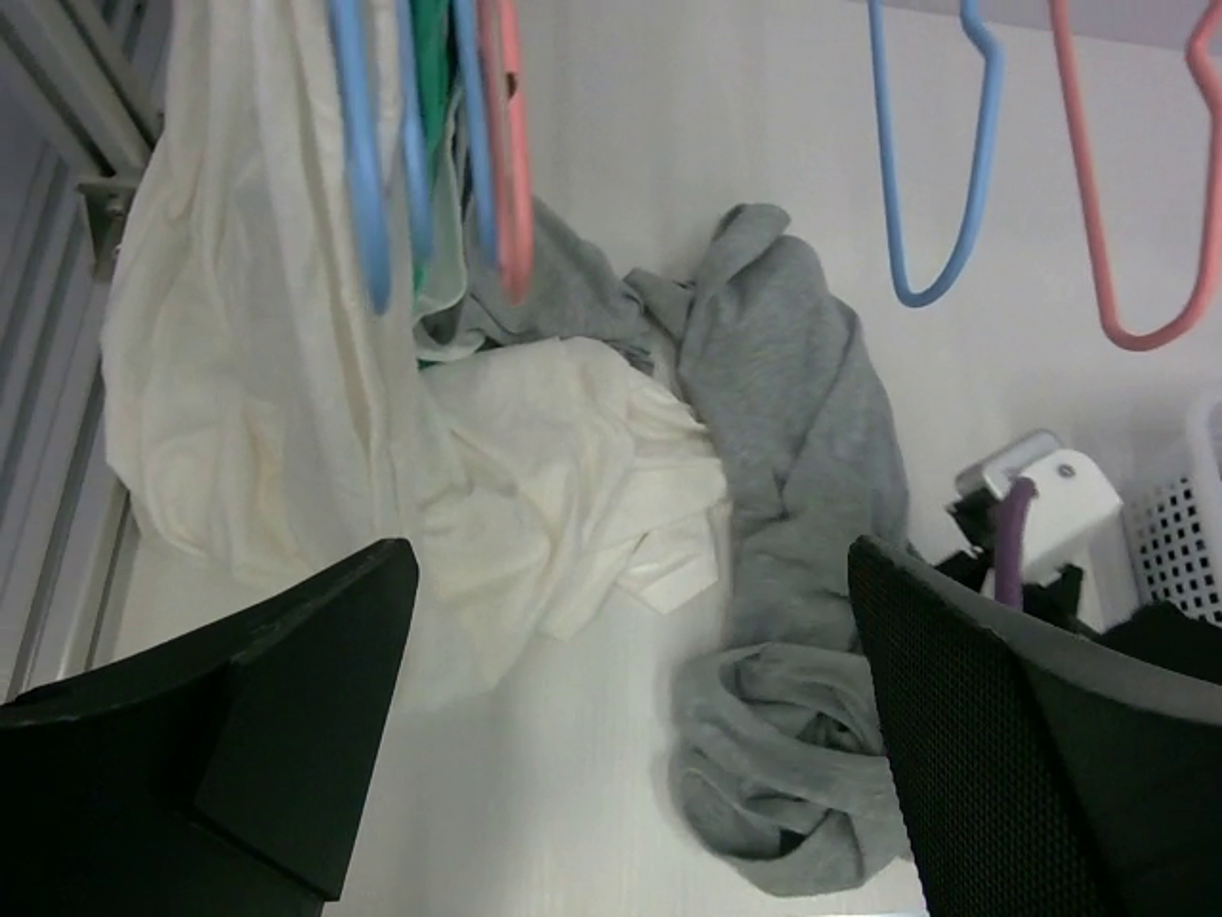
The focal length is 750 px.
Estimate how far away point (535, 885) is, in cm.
38.7
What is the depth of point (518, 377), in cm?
43.1
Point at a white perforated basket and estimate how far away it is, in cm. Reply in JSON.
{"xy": [1173, 507], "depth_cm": 45.0}
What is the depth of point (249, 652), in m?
0.089
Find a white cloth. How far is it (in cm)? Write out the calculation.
Position in the image: (214, 316)
Opposite edges: (166, 122), (533, 632)
Apparent size = sqrt((533 - 166)^2 + (632 - 122)^2) = 628 px
Actual size: about 32.7 cm
Distance = focal length * actual size / apparent size = 750 * 32.7 / 628 = 39.1 cm
